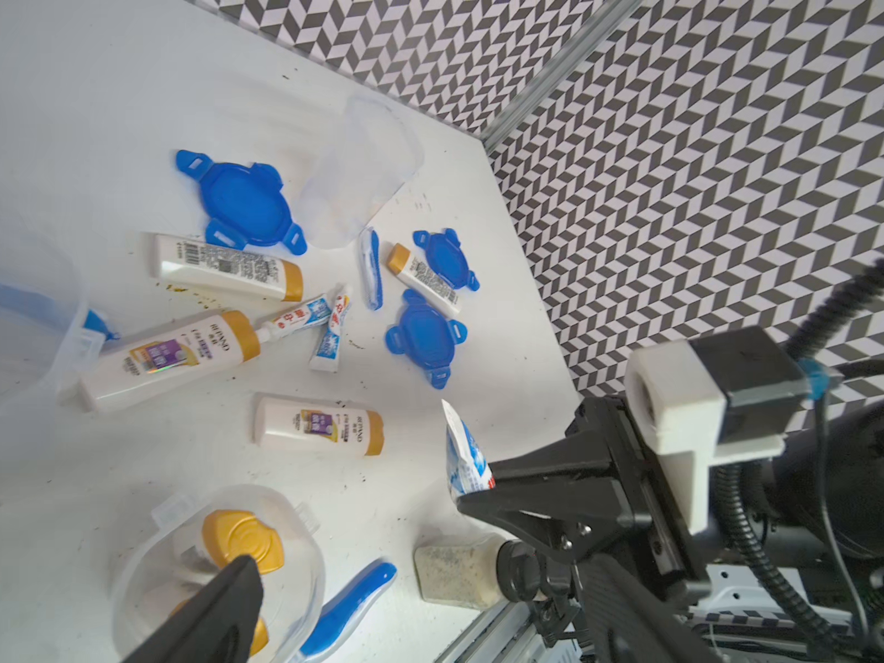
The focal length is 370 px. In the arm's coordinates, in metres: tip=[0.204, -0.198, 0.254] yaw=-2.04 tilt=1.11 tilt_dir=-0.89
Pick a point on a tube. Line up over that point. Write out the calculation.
Tube: at (466, 459)
Going straight down, the gripper lands at: (190, 567)
Gap right in the image ≈ 0.074 m
Gap up in the image ≈ 0.044 m
Image right, in the arm's axes = (cos(yaw), sin(yaw)) = (cos(-2.04), sin(-2.04)) = (-0.452, -0.892)
Image up, in the arm's axes = (-sin(yaw), cos(yaw)) = (0.892, -0.452)
Move = gap right × image right + gap up × image up = 0.074 × (-0.452, -0.892) + 0.044 × (0.892, -0.452) = (0.006, -0.086) m
New position = tip + move = (0.204, -0.198) + (0.006, -0.086) = (0.210, -0.284) m
Distance to move = √(0.006² + (-0.086)²) = 0.086 m
Lined up before the move (within 0.02 m)? 0.086 ≥ 0.02, so no
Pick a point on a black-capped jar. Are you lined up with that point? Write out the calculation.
Black-capped jar: at (451, 573)
Going straight down, the gripper lands at: (190, 567)
Gap right in the image ≈ 0.199 m
Gap up in the image ≈ -0.004 m
Image right, in the arm's axes = (cos(yaw), sin(yaw)) = (cos(-2.04), sin(-2.04)) = (-0.452, -0.892)
Image up, in the arm's axes = (-sin(yaw), cos(yaw)) = (0.892, -0.452)
Move = gap right × image right + gap up × image up = 0.199 × (-0.452, -0.892) + (-0.004) × (0.892, -0.452) = (-0.094, -0.176) m
New position = tip + move = (0.204, -0.198) + (-0.094, -0.176) = (0.110, -0.374) m
Distance to move = √((-0.094)² + (-0.176)²) = 0.200 m
Lined up (within 0.02 m)? 0.200 ≥ 0.02, so no
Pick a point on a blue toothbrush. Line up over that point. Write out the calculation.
Blue toothbrush: at (347, 608)
Going straight down, the gripper lands at: (190, 567)
Gap right in the image ≈ 0.128 m
Gap up in the image ≈ -0.028 m
Image right, in the arm's axes = (cos(yaw), sin(yaw)) = (cos(-2.04), sin(-2.04)) = (-0.452, -0.892)
Image up, in the arm's axes = (-sin(yaw), cos(yaw)) = (0.892, -0.452)
Move = gap right × image right + gap up × image up = 0.128 × (-0.452, -0.892) + (-0.028) × (0.892, -0.452) = (-0.083, -0.102) m
New position = tip + move = (0.204, -0.198) + (-0.083, -0.102) = (0.121, -0.300) m
Distance to move = √((-0.083)² + (-0.102)²) = 0.132 m
Lined up before the move (within 0.02 m)? 0.132 ≥ 0.02, so no
